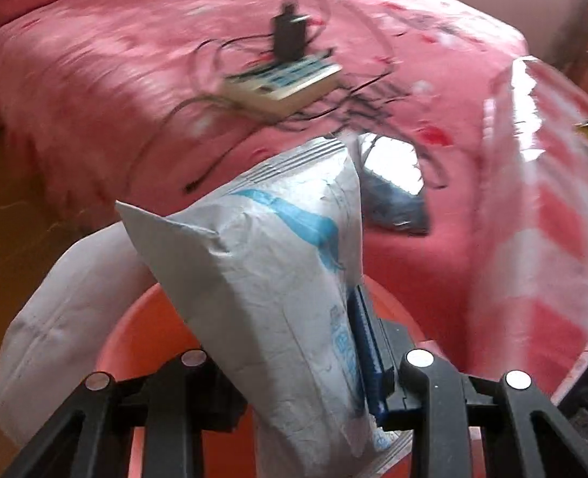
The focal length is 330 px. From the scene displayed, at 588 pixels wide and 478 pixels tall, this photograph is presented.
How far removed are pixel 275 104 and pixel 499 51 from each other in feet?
2.577

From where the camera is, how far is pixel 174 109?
352mm

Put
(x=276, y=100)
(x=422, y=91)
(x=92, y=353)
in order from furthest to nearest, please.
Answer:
(x=422, y=91), (x=276, y=100), (x=92, y=353)

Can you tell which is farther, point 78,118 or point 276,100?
point 78,118

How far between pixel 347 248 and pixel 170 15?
29.69 inches

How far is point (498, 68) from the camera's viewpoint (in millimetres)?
583

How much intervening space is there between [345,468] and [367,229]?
0.216 metres

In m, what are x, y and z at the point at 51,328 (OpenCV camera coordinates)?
(-0.192, 0.075, 0.204)

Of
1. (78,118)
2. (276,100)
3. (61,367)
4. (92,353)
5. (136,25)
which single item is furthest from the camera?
(136,25)

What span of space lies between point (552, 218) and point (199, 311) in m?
0.240

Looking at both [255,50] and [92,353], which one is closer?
[92,353]

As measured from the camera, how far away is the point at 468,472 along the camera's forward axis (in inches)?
1.64

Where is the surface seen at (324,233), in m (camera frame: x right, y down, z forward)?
(0.008, -0.002, 0.093)

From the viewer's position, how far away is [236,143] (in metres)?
0.327

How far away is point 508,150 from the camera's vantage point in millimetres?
267

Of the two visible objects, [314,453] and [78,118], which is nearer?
[314,453]

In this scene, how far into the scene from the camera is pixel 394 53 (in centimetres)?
53.6

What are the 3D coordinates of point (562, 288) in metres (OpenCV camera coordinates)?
(0.166, 0.035, 0.154)

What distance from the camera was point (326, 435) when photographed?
7.6 centimetres

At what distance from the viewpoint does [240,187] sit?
91 millimetres

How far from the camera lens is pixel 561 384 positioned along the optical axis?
0.394 feet

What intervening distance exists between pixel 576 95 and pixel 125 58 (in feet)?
2.426

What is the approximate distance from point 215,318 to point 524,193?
0.240 meters
